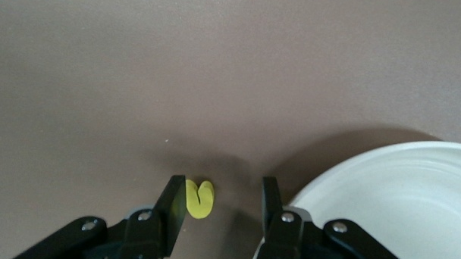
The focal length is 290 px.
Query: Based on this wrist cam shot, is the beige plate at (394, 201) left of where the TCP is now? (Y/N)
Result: N
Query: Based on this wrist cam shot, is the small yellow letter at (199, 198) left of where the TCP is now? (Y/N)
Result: Y
